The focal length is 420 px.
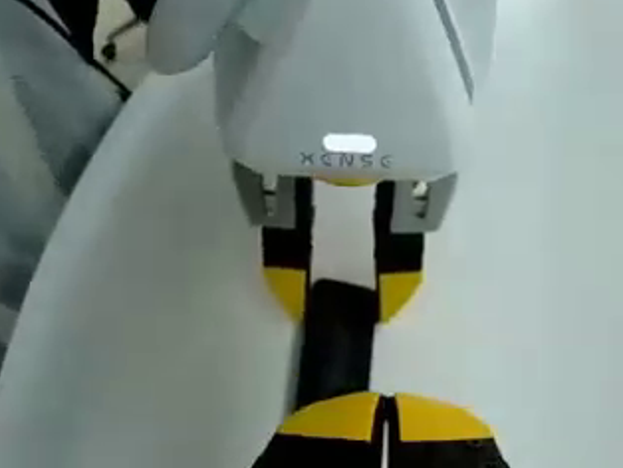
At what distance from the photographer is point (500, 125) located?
0.298 meters

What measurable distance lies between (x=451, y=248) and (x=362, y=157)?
7.42 inches

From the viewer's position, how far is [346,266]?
0.248 m

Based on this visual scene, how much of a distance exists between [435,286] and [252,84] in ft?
0.641

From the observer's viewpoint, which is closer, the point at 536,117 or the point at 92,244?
the point at 92,244

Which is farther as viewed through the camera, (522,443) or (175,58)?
(522,443)

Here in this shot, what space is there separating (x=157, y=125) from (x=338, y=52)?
0.809 feet

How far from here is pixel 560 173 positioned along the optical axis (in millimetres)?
281

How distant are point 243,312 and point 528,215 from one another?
0.201 meters

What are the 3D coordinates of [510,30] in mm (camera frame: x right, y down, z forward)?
(198, -206, 354)

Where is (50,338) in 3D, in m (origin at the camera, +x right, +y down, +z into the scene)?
(-0.164, 0.068, 0.220)

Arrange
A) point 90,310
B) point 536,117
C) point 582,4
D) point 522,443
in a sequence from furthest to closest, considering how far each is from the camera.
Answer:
1. point 582,4
2. point 536,117
3. point 90,310
4. point 522,443

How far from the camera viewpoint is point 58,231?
249 mm

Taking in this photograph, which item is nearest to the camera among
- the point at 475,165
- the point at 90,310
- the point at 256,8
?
the point at 256,8

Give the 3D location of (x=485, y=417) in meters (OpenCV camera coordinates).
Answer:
(0.095, 0.109, 0.211)

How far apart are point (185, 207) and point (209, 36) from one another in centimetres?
19.8

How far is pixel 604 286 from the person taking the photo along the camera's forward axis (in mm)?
243

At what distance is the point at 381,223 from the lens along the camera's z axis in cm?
18.3

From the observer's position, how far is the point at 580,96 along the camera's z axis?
1.053 feet

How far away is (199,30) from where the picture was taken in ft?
0.232

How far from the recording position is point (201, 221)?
0.842ft

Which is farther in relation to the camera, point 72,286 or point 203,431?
point 72,286

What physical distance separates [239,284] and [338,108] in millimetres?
178
